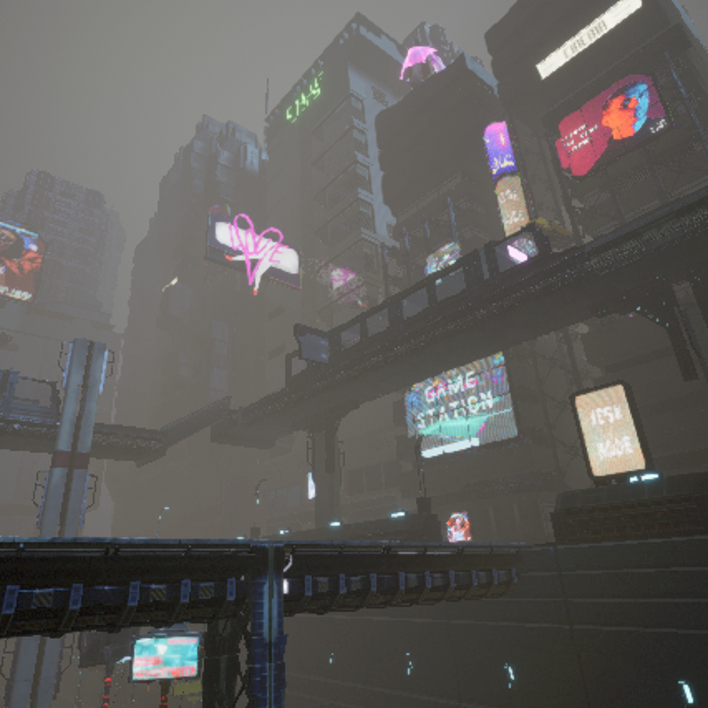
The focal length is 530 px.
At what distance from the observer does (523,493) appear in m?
35.9

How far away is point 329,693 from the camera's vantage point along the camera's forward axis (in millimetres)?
30377

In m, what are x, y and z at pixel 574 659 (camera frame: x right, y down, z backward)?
(8.32, 11.55, -21.51)

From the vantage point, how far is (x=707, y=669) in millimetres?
18465

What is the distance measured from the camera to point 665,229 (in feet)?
74.0

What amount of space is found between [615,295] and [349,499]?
35681mm

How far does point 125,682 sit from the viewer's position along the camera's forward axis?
4959cm

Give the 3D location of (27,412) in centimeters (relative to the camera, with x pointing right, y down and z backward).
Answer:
(-2178, 377, -3418)

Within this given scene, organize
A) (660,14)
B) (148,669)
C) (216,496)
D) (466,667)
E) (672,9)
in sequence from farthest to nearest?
(216,496), (672,9), (660,14), (466,667), (148,669)

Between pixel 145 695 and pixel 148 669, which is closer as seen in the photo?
pixel 148 669

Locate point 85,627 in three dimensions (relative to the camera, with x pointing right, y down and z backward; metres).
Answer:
(-6.45, 6.49, -12.65)

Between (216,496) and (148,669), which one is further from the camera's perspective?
(216,496)

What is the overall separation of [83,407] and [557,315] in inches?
1212

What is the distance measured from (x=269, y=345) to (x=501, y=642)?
5462 cm

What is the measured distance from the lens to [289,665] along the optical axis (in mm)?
33651

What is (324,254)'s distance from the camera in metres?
67.8

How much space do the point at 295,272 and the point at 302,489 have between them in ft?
91.9

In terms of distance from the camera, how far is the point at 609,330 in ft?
111

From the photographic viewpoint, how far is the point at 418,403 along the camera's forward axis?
144 feet

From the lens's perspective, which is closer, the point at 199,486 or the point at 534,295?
the point at 534,295

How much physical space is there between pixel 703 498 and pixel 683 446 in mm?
11381

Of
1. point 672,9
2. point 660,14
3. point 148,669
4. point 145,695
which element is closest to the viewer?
point 148,669

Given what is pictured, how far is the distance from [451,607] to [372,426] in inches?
1152
